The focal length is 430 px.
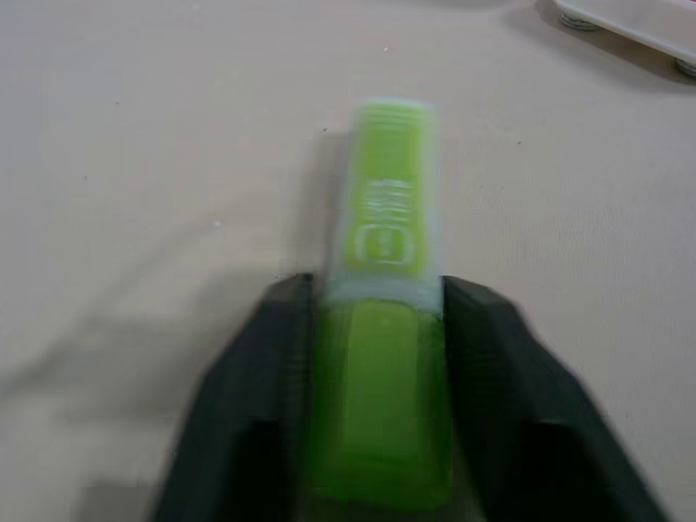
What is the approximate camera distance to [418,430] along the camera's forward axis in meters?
0.073

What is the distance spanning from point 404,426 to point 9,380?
3.56 inches

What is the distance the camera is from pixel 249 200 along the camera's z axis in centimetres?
12.8

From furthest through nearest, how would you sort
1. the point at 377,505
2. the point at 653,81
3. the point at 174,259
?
the point at 653,81 > the point at 174,259 > the point at 377,505

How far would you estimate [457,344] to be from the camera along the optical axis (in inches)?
3.33

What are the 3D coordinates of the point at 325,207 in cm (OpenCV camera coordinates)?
(-0.6, -1.7, 12.5)

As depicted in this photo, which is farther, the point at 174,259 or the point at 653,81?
the point at 653,81

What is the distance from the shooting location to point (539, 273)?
0.113 meters

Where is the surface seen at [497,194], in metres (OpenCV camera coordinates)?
(0.046, -0.022, 0.130)

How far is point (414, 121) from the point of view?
0.128m

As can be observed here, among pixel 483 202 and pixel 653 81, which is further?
pixel 653 81

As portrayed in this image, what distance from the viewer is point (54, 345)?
0.332 ft

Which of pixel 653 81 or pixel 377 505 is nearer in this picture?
pixel 377 505

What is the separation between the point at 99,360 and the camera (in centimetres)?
9.9

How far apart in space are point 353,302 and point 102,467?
0.061 meters

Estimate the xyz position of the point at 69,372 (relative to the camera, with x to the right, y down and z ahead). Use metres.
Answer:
(-0.064, 0.025, 0.097)

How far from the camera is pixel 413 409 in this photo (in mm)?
75

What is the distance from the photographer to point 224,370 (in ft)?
0.216

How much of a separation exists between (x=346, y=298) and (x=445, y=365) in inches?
0.94

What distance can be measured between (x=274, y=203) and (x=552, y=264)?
0.081 metres

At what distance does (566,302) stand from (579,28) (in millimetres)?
169

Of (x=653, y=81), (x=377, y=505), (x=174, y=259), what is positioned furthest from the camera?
(x=653, y=81)

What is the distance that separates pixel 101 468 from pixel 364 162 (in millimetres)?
93
